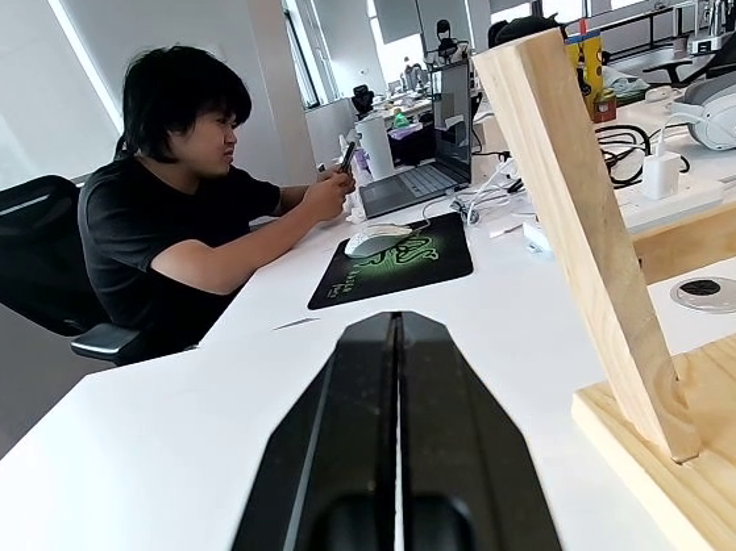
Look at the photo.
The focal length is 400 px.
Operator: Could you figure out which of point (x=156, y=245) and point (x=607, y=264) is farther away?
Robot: point (x=156, y=245)
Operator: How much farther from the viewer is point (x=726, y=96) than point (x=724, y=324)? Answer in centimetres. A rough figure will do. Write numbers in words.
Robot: twenty-eight centimetres
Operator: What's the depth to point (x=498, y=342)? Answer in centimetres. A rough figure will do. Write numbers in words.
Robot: thirty-seven centimetres
